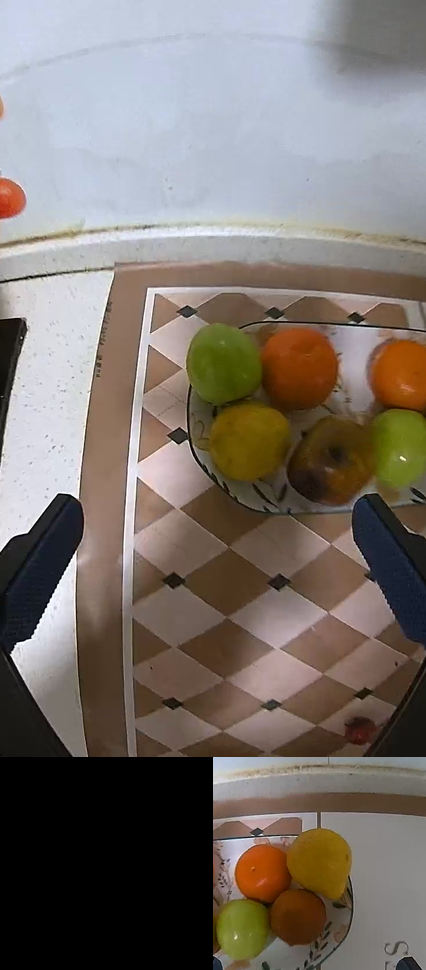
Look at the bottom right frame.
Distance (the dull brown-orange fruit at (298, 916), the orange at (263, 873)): 5.7 cm.
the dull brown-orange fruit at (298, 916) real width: 5.2 cm.
